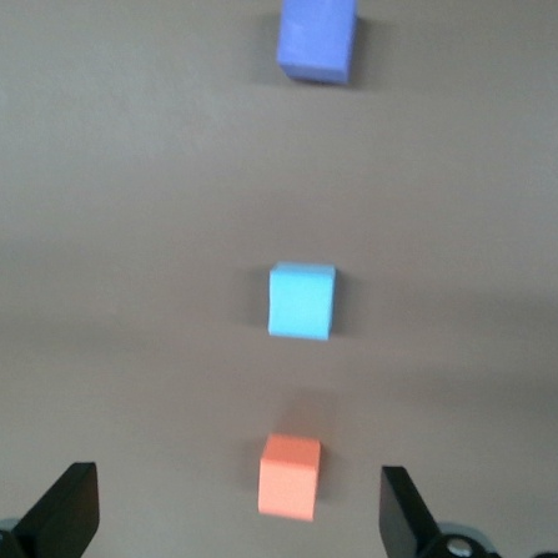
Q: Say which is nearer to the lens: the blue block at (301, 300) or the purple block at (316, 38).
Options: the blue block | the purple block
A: the purple block
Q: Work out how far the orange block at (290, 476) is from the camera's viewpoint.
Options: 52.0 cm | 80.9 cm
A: 52.0 cm
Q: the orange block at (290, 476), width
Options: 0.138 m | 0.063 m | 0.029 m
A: 0.063 m
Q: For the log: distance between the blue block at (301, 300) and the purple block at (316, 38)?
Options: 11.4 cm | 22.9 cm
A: 22.9 cm
